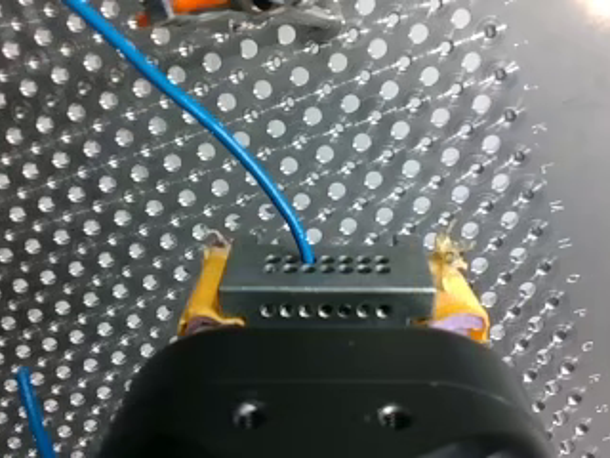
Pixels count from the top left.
The direct distance between the black connector near x=323, y=285 and pixel x=203, y=161 works out to 208 millimeters.
Seen from the camera, of the black connector near x=323, y=285 and pixel x=214, y=52 the further one is pixel x=214, y=52.
Of pixel x=73, y=187 and pixel x=439, y=378, the one farther from the camera is pixel x=73, y=187.
Pixel x=130, y=208 sits deeper in the scene than pixel x=586, y=92, by 57 millimeters.
